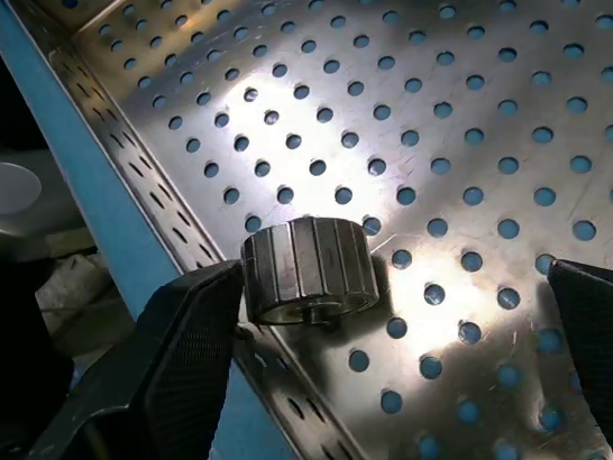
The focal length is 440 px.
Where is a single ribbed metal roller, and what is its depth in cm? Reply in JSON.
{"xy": [311, 268], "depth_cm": 10.0}
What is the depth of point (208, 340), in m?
0.08
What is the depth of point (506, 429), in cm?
10.5
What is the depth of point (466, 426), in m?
0.11
